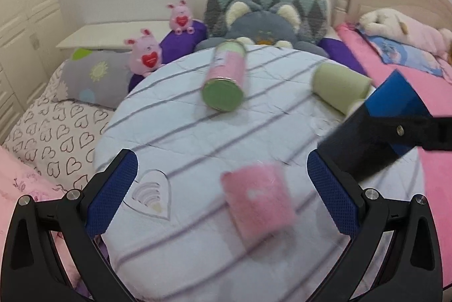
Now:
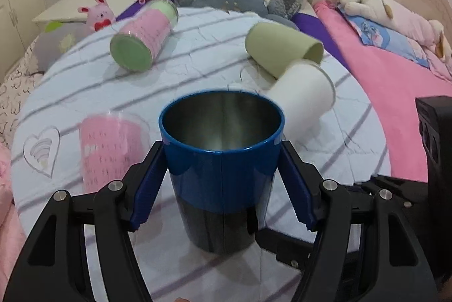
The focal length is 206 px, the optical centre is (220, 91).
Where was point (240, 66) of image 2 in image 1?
[309, 102]
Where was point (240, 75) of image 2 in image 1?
[313, 110]
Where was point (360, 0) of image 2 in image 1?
[377, 20]
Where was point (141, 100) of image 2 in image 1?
[242, 138]
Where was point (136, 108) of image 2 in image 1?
[240, 146]
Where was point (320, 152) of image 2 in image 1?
hidden
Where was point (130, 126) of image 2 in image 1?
[272, 164]
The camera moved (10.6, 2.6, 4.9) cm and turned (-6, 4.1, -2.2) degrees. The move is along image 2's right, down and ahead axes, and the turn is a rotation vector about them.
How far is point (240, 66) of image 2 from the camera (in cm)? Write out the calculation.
In image 1: (309, 102)
Lens distortion: too large to triangulate
Estimated depth ≈ 30.9 cm
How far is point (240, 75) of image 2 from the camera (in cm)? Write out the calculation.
In image 1: (313, 110)
Lens distortion: too large to triangulate
Estimated depth ≈ 29.4 cm
